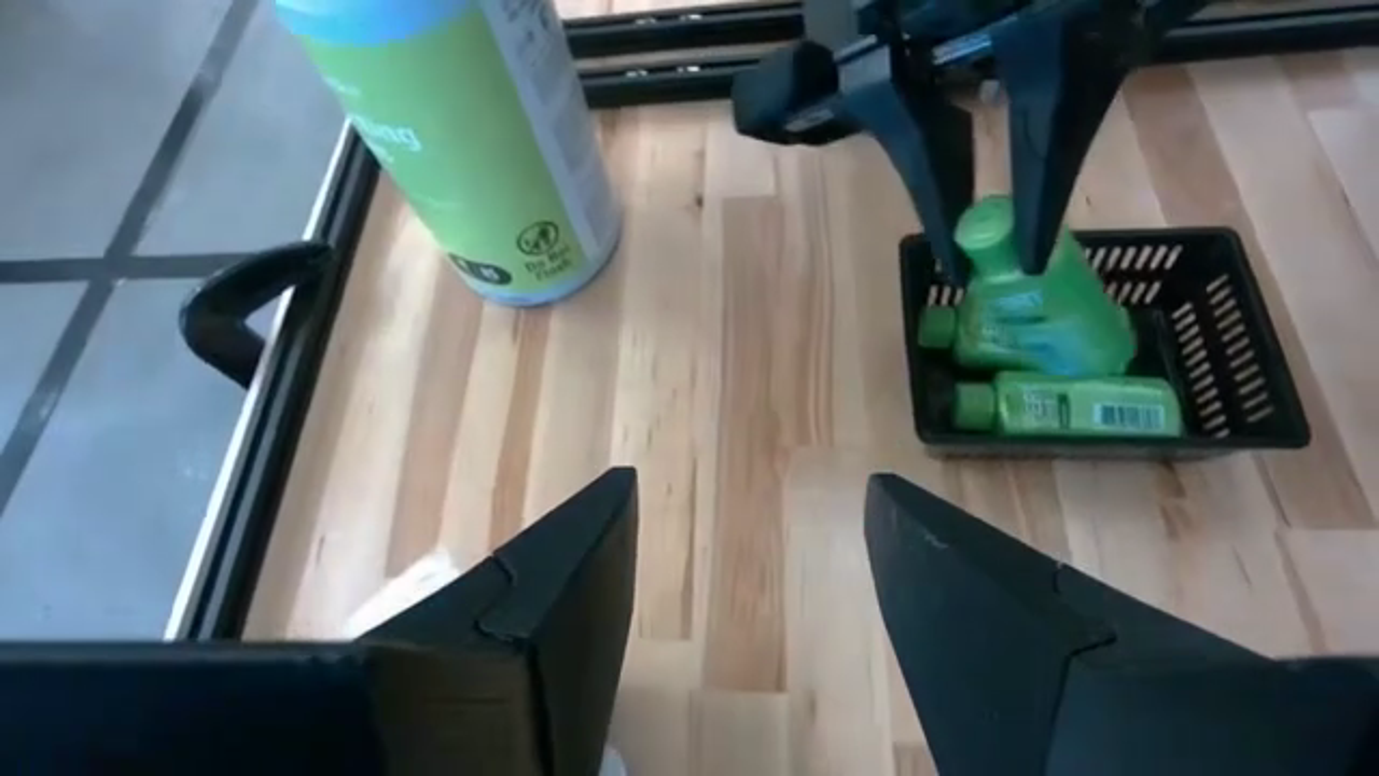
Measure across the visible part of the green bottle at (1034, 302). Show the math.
Physical size: about 4.4 cm
Edge pixels: (1008, 332), (1081, 250)
Size in the image = sqrt((1081 - 1008)^2 + (332 - 250)^2) = 110 px
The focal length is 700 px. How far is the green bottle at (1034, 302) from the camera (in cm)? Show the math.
Depth = focal length * physical size / size in the image = 700 * 4.4 / 110 = 28.0 cm
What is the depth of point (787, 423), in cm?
37.1
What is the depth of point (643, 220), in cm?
44.7
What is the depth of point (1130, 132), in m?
0.431
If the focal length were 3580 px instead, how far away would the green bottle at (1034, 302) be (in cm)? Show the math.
Depth = focal length * physical size / size in the image = 3580 * 4.4 / 110 = 143.2 cm
